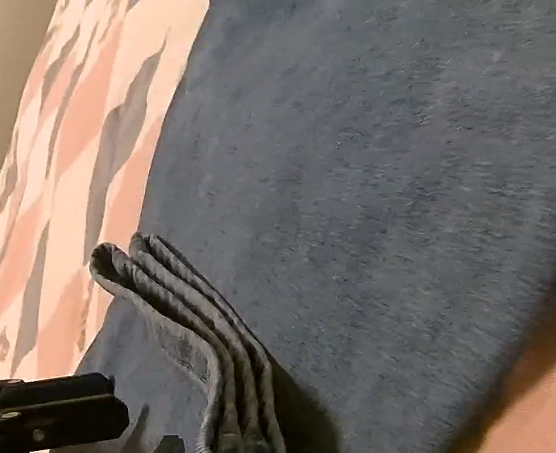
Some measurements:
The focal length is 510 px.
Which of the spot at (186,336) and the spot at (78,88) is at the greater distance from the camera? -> the spot at (78,88)
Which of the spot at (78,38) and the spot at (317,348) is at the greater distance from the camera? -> the spot at (78,38)
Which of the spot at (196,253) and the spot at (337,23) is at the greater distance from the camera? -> the spot at (196,253)
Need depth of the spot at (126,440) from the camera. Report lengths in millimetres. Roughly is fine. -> 219 millimeters
